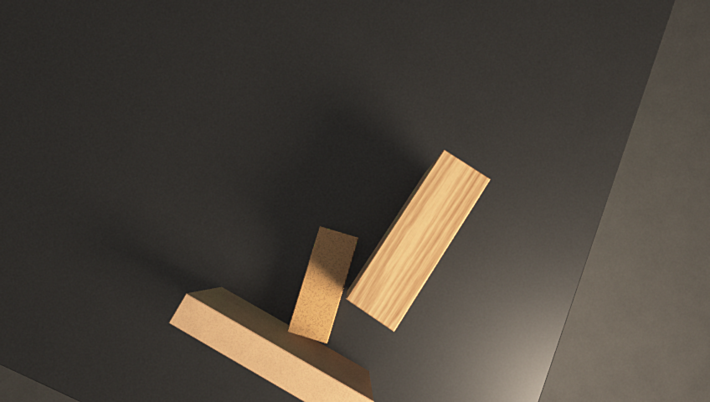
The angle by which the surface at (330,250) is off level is 0°.
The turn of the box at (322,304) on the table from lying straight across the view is 73°.
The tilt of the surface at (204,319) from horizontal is 0°.
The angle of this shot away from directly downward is 8°.
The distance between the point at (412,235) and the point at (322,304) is 5.0 in.
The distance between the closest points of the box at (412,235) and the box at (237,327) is 2.3 in.
